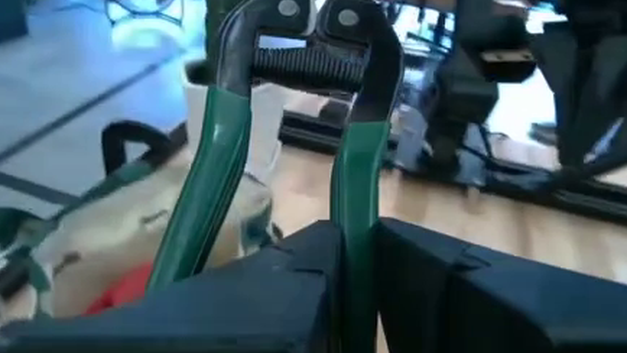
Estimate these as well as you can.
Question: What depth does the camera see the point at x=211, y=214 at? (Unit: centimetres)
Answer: 10 cm

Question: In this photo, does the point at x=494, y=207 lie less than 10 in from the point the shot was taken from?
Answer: no

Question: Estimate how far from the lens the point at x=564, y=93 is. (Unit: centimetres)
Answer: 28 cm

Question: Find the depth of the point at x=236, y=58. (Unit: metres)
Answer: 0.11 m

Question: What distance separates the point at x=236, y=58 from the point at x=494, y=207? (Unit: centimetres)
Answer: 59 cm

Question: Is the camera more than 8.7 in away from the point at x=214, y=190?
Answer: no

